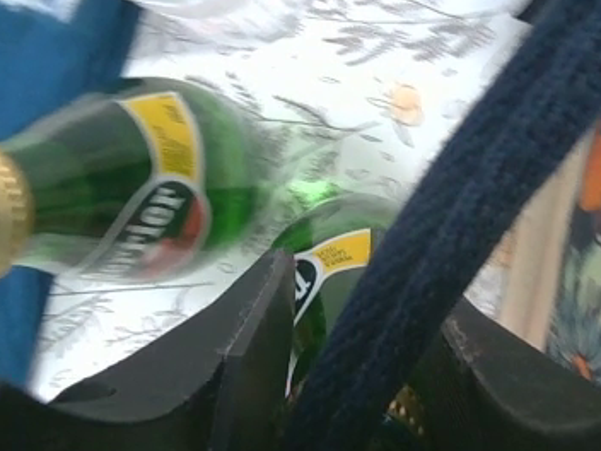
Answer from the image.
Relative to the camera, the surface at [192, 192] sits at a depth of 19cm.
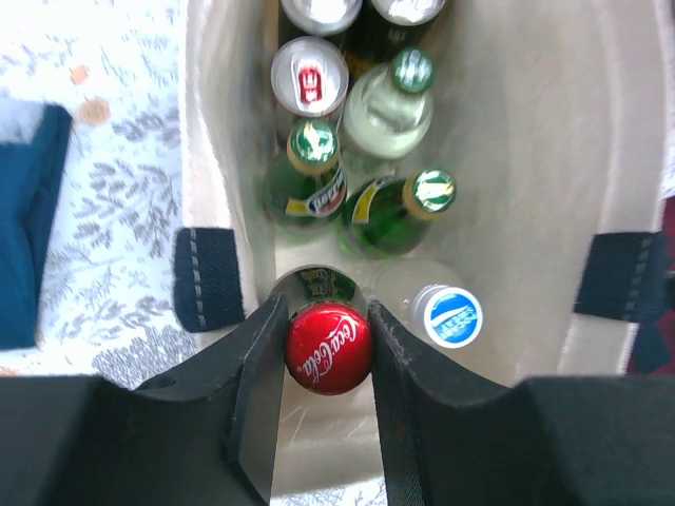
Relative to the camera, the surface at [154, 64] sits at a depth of 40cm.
